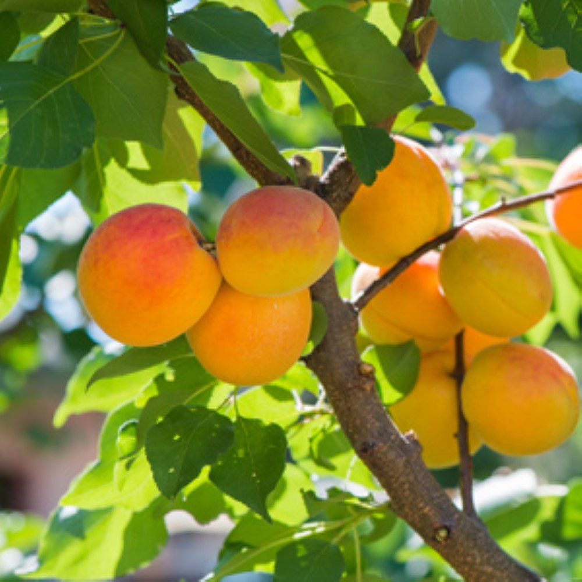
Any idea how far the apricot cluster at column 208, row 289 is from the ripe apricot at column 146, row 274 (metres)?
0.023 m
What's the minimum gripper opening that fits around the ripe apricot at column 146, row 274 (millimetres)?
48 mm
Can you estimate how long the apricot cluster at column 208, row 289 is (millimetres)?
85 mm
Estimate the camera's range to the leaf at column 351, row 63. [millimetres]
497 mm
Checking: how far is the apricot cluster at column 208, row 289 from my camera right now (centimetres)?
47.9 cm
